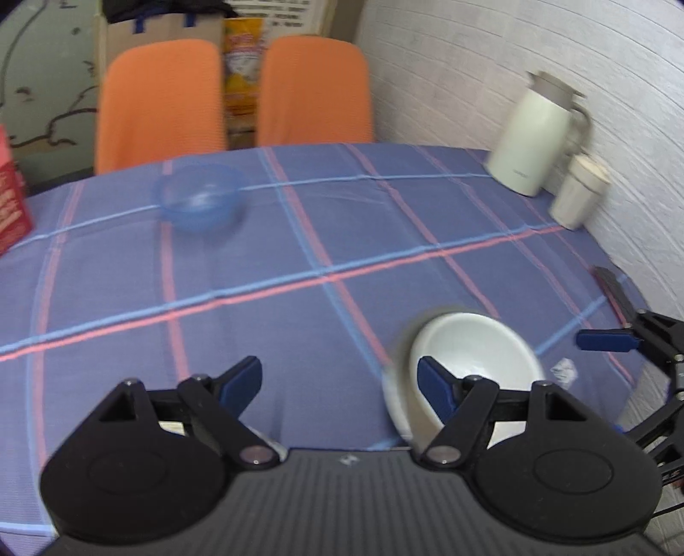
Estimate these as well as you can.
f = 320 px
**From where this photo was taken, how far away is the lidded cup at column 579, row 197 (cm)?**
Somewhere near 47.8 centimeters.

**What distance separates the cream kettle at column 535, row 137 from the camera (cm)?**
Around 49.3 centimeters.

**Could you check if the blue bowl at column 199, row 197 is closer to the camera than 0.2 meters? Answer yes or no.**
No.

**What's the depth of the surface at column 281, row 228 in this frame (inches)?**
Looks like 13.7 inches.

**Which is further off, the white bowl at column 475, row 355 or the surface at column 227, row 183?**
It's the surface at column 227, row 183.

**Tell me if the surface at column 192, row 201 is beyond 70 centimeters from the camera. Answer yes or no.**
No.

